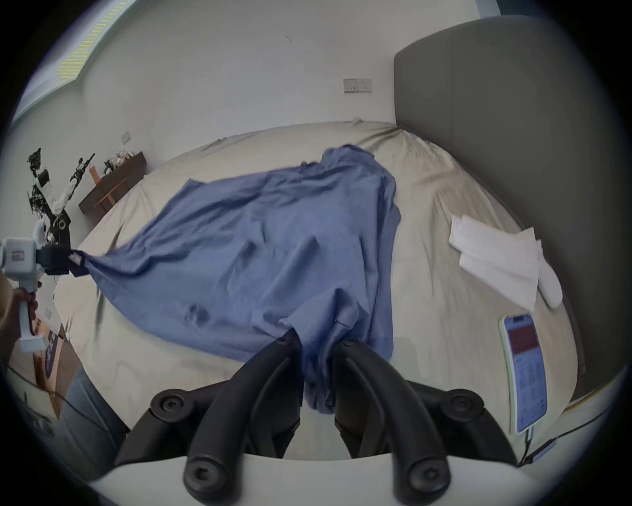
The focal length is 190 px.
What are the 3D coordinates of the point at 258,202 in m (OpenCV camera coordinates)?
(-0.115, -0.103, 0.356)

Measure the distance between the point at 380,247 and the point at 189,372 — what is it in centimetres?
28.3

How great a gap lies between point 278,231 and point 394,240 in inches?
6.91

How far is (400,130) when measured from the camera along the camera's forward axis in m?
0.80

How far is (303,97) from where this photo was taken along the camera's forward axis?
0.95m

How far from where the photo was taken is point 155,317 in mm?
196

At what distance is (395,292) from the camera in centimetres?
19.7

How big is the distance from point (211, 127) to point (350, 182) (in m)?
1.42

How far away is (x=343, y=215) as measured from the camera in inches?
11.33

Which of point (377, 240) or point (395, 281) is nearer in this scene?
point (395, 281)

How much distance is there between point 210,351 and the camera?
0.559 ft

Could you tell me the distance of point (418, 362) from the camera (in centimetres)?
14.2

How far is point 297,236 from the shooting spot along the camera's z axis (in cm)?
27.4

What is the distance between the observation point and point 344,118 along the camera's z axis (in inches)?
41.10

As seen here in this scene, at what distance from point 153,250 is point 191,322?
23.6cm

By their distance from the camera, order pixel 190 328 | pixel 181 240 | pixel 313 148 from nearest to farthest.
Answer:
1. pixel 190 328
2. pixel 181 240
3. pixel 313 148

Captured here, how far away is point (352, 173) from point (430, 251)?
23.8 centimetres

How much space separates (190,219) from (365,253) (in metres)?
0.36

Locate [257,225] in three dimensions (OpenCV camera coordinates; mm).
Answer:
(-99, -47, 304)

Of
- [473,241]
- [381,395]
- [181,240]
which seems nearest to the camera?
[381,395]

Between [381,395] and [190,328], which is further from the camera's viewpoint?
[190,328]

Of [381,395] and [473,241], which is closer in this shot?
[381,395]

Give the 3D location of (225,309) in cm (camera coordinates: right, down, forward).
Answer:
(-11.0, 6.8, 20.5)
